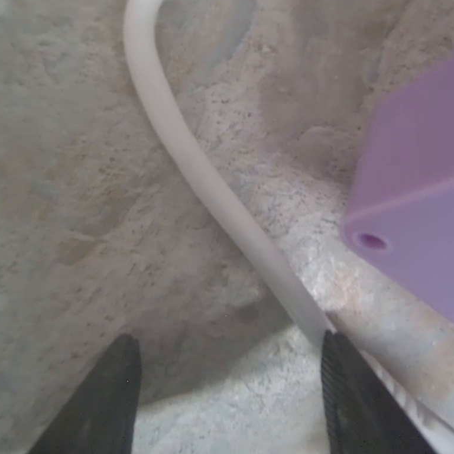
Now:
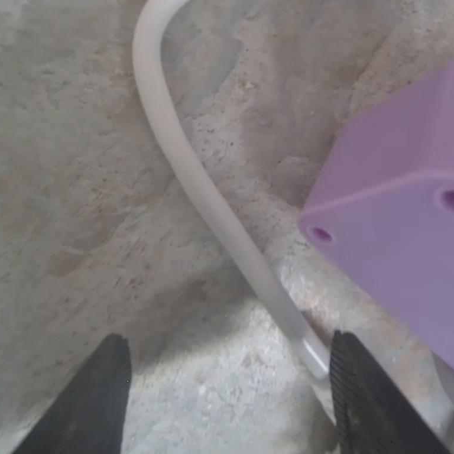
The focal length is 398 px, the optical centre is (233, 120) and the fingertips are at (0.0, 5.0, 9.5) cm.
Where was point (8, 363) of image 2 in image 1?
[21, 357]
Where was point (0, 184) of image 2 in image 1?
[0, 167]
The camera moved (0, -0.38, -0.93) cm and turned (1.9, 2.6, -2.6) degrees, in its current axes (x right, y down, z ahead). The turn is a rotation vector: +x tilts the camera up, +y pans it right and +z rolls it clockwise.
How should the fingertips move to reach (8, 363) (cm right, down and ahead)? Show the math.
Same point in image 1: (21, 357)
Lens distortion: small
Without the rotation = (21, 357) rotated by (-1.9, -2.6, 2.6) degrees = (-19, 371)
Shift in x = -19 - 8 = -27 px
Pixels from centre = -19 - 233 = -252 px
Depth = (focal length * move right - pixels from centre * move ahead) / shift = (398 * 0 - (-252) * (-0.93)) / (-27) = (0 - 234.36) / (-27) = -234.36 / (-27) = 8.7 cm
Right of the camera ≈ -4.9 cm
Down from the camera ≈ 5.0 cm
From the fingertips = (right, down, depth) - fingertips = (-4.9, 5.0, 8.7) - (0.0, 5.0, 9.5) = (-4.9, 0.0, -0.8) cm
Between the fingers? maybe
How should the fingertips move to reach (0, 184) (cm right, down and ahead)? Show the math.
Same point in image 1: (0, 167)
Lens distortion: small
Without the rotation = (0, 167) rotated by (-1.9, -2.6, 2.6) degrees = (-28, 171)
Shift in x = -28 - 0 = -28 px
Pixels from centre = -28 - 233 = -261 px
Depth = (focal length * move right - pixels from centre * move ahead) / shift = (398 * 0 - (-261) * (-0.93)) / (-28) = (0 - 242.73) / (-28) = -242.73 / (-28) = 8.7 cm
Right of the camera = (x - centre x) * depth / focal length = (0 - 233) * 8.7 / 398 = -5.1 cm
Down from the camera = (y - centre y) * depth / focal length = (184 - 120) * 8.7 / 398 = 1.4 cm
From the fingertips = (right, down, depth) - fingertips = (-5.1, 1.4, 8.7) - (0.0, 5.0, 9.5) = (-5.1, -3.6, -0.8) cm
Between the fingers? no
